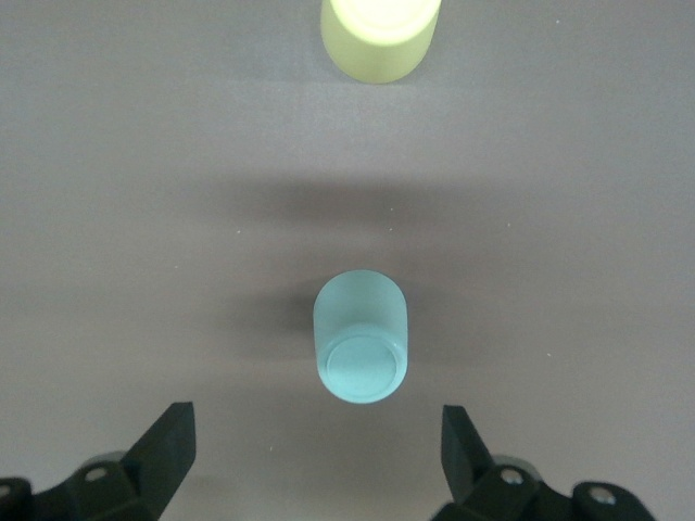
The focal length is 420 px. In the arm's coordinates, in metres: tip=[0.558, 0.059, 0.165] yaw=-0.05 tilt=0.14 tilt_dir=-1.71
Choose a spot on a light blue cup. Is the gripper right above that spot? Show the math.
Light blue cup: at (361, 314)
Going straight down, the gripper lands at: (335, 298)
Gap right in the picture ≈ 0.017 m
Gap up in the picture ≈ -0.001 m
Picture right, in the arm's axes = (cos(yaw), sin(yaw)) = (cos(-0.05), sin(-0.05)) = (0.999, -0.050)
Picture up, in the arm's axes = (-sin(yaw), cos(yaw)) = (0.050, 0.999)
Move = gap right * picture right + gap up * picture up = 0.017 * (0.999, -0.050) + (-0.001) * (0.050, 0.999) = (0.017, -0.002) m
New position = tip + move = (0.558, 0.059) + (0.017, -0.002) = (0.575, 0.057) m
Length of the move = sqrt(0.017^2 + (-0.002)^2) = 0.017 m
Lined up (within 0.02 m)? 0.017 < 0.02, so yes
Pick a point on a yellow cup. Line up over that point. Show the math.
Yellow cup: at (377, 40)
Going straight down, the gripper lands at: (335, 298)
Gap right in the picture ≈ 0.025 m
Gap up in the picture ≈ 0.153 m
Picture right, in the arm's axes = (cos(yaw), sin(yaw)) = (cos(-0.05), sin(-0.05)) = (0.999, -0.050)
Picture up, in the arm's axes = (-sin(yaw), cos(yaw)) = (0.050, 0.999)
Move = gap right * picture right + gap up * picture up = 0.025 * (0.999, -0.050) + 0.153 * (0.050, 0.999) = (0.033, 0.152) m
New position = tip + move = (0.558, 0.059) + (0.033, 0.152) = (0.591, 0.211) m
Length of the move = sqrt(0.033^2 + 0.152^2) = 0.156 m
Already lined up (within 0.02 m)? 0.156 >= 0.02, so no
